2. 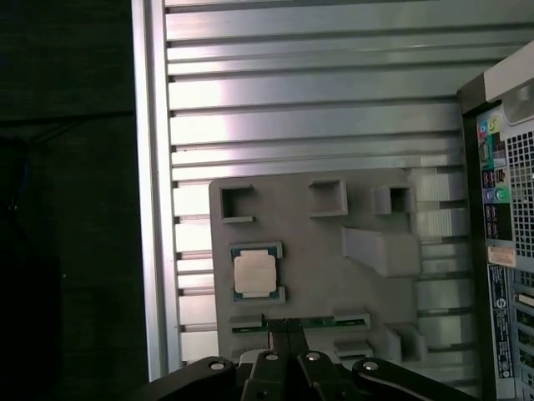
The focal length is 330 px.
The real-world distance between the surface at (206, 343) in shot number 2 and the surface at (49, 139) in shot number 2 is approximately 1187 millimeters.
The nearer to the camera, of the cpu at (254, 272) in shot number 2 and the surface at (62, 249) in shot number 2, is the cpu at (254, 272) in shot number 2.
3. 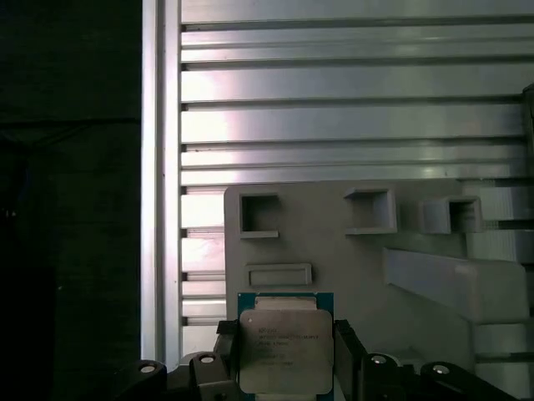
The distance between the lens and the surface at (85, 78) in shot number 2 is 1224 millimeters.
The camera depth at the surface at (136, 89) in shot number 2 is 372 millimeters.
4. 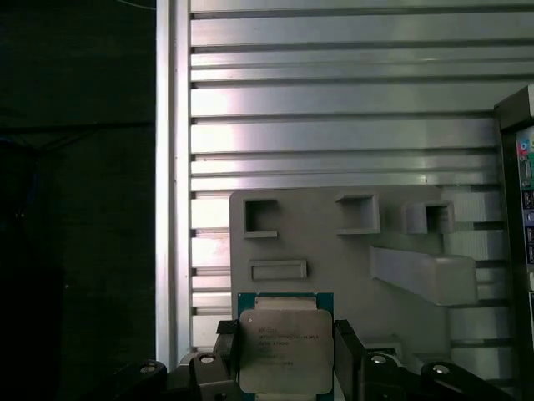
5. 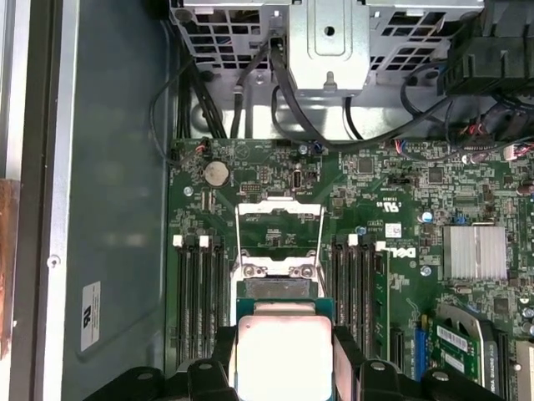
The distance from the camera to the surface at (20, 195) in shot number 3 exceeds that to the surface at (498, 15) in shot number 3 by 771 millimeters.
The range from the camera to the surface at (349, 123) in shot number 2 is 372 millimeters.
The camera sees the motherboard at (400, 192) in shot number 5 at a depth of 272 millimeters.
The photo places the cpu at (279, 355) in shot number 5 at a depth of 144 millimeters.
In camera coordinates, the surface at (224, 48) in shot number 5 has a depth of 251 millimeters.
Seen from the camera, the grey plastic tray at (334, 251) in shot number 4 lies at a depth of 336 millimeters.
